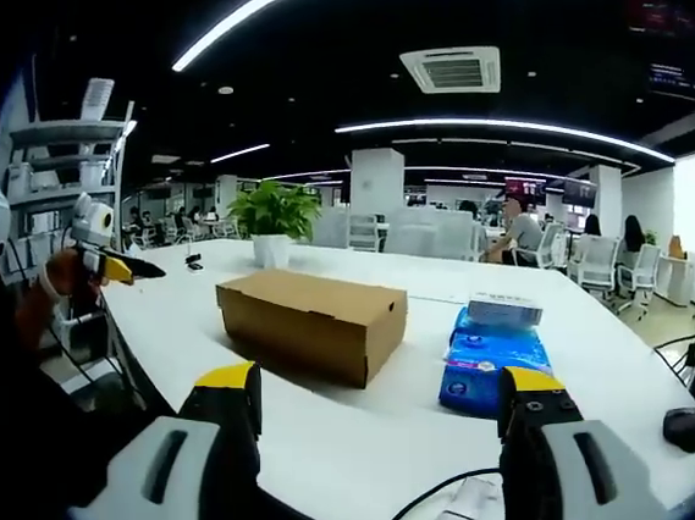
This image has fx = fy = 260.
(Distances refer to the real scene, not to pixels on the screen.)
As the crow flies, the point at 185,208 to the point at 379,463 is twenty-two feet.
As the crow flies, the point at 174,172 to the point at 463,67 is twenty feet.
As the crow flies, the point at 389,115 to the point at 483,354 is fourteen feet.
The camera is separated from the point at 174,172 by sixteen feet.
